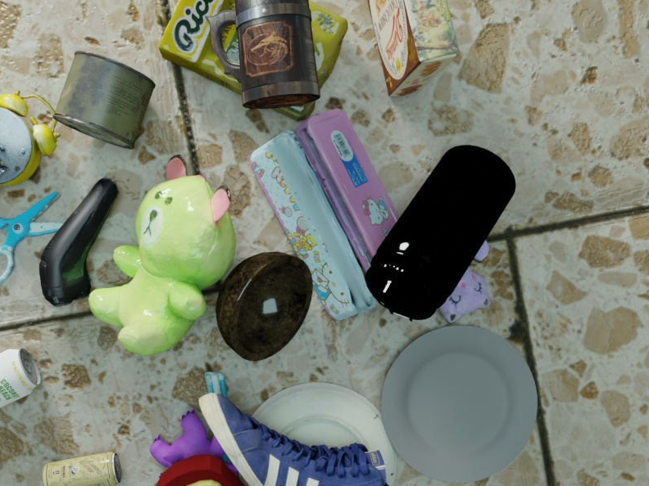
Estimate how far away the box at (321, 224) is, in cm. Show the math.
Opposite edges: (267, 140), (358, 314)
Physical span across the view ≈ 21.8 cm
Span in the image = √((358 − 267)² + (314 − 140)²) = 196 px
Focal length ≈ 750 px
Distance from the camera = focal length × physical span / span in the image = 750 × 21.8 / 196 = 83.4 cm
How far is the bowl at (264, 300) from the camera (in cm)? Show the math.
Opposite edges: (264, 252), (264, 359)
Physical span across the view ≈ 11.5 cm
Span in the image = 359 − 252 = 107 px
Distance from the camera = focal length × physical span / span in the image = 750 × 11.5 / 107 = 80.6 cm
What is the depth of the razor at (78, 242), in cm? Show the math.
Opposite edges: (100, 179), (65, 305)
Physical span across the view ≈ 14.5 cm
Span in the image = √((100 − 65)² + (305 − 179)²) = 131 px
Distance from the camera = focal length × physical span / span in the image = 750 × 14.5 / 131 = 83.0 cm
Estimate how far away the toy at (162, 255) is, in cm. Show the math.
Opposite edges: (220, 187), (129, 351)
Physical span across the view ≈ 20.0 cm
Span in the image = √((220 − 129)² + (351 − 187)²) = 188 px
Distance from the camera = focal length × physical span / span in the image = 750 × 20.0 / 188 = 79.8 cm
